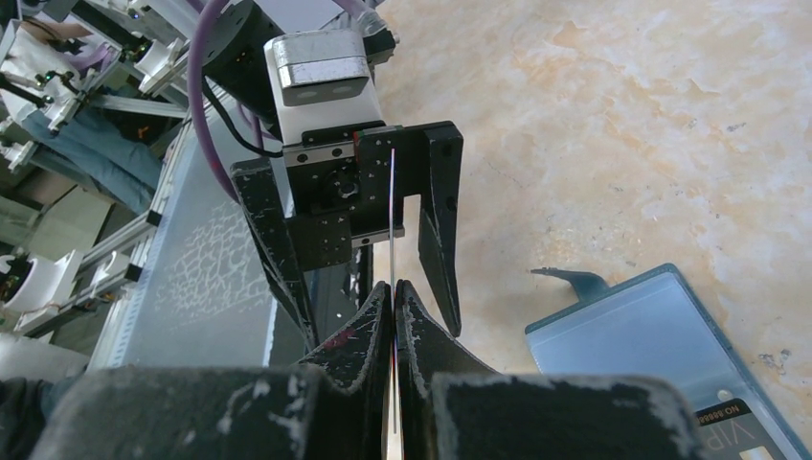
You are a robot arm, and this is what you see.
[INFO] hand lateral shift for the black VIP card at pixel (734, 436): right 6.4 inches
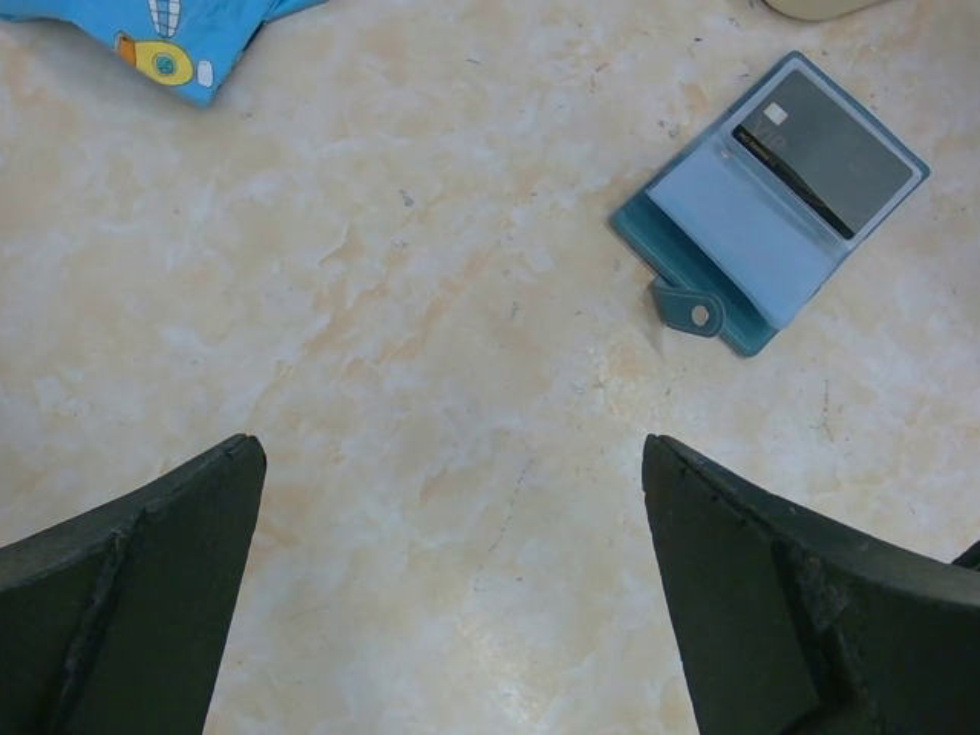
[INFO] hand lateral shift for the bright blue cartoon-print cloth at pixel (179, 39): left 5.3 inches
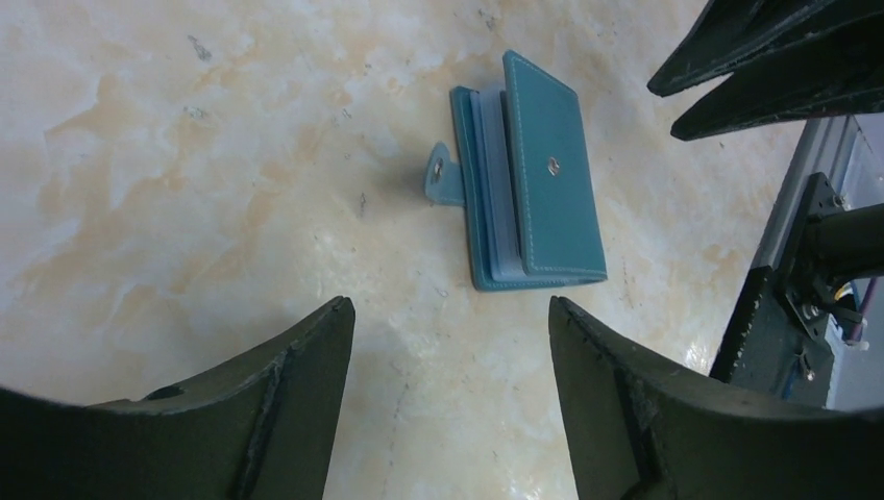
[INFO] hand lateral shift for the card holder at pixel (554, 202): right 1.9 inches
